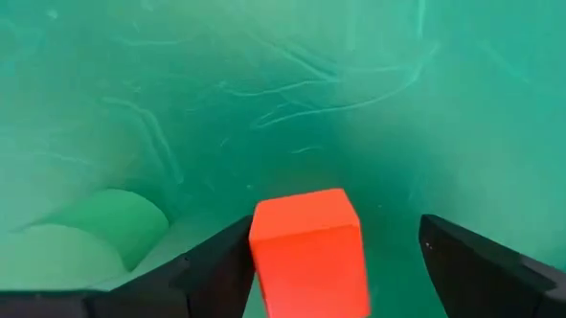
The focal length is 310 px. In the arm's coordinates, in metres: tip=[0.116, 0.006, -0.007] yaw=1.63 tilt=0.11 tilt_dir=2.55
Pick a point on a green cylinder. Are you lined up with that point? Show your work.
Green cylinder: pixel (86, 238)
Going straight down, the gripper lands at: (337, 226)
Offset right in the picture ≈ -0.066 m
Offset up in the picture ≈ 0.011 m (as if seen from straight overhead; perspective puts the point's pixel below the landing spot)
Picture right, in the arm's axes = (cos(yaw), sin(yaw)) = (cos(1.63), sin(1.63)) = (-0.059, 0.998)
Picture up, in the arm's axes = (-sin(yaw), cos(yaw)) = (-0.998, -0.059)
Move = offset right × picture right + offset up × picture up = -0.066 × (-0.059, 0.998) + 0.011 × (-0.998, -0.059) = (-0.007, -0.067) m
Goal = tip + move = (0.116, 0.006) + (-0.007, -0.067) = (0.109, -0.061) m
Distance to move = √((-0.007)² + (-0.067)²) = 0.067 m
Lined up (within 0.02 m)? 0.067 ≥ 0.02, so no
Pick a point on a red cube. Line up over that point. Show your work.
Red cube: pixel (308, 257)
Going straight down, the gripper lands at: (337, 226)
Offset right in the picture ≈ -0.012 m
Offset up in the picture ≈ 0.003 m
Picture right, in the arm's axes = (cos(yaw), sin(yaw)) = (cos(1.63), sin(1.63)) = (-0.059, 0.998)
Picture up, in the arm's axes = (-sin(yaw), cos(yaw)) = (-0.998, -0.059)
Move = offset right × picture right + offset up × picture up = -0.012 × (-0.059, 0.998) + 0.003 × (-0.998, -0.059) = (-0.002, -0.012) m
Goal = tip + move = (0.116, 0.006) + (-0.002, -0.012) = (0.114, -0.006) m
Distance to move = √((-0.002)² + (-0.012)²) = 0.012 m
Already lined up (within 0.02 m)? 0.012 < 0.02, so yes
